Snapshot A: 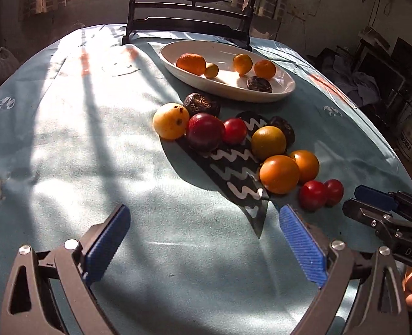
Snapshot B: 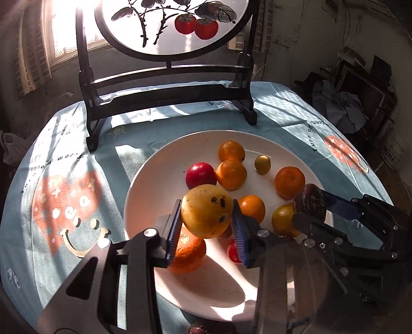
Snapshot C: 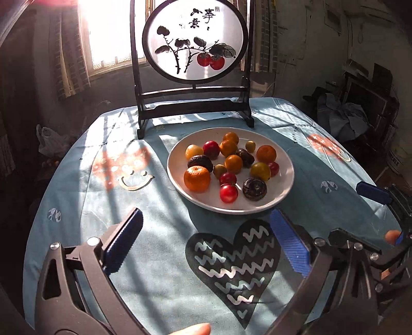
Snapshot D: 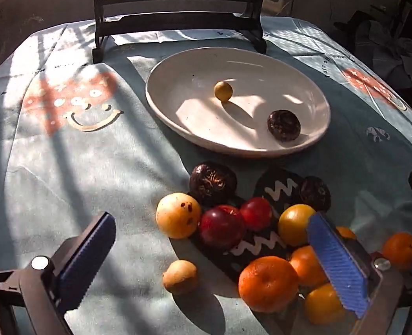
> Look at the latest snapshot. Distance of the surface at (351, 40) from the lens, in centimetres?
94.4 cm.
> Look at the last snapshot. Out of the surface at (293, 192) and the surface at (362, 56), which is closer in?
The surface at (293, 192).
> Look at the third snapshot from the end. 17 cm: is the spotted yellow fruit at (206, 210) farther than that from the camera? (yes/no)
No.
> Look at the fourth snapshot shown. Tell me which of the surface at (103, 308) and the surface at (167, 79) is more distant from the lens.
The surface at (167, 79).
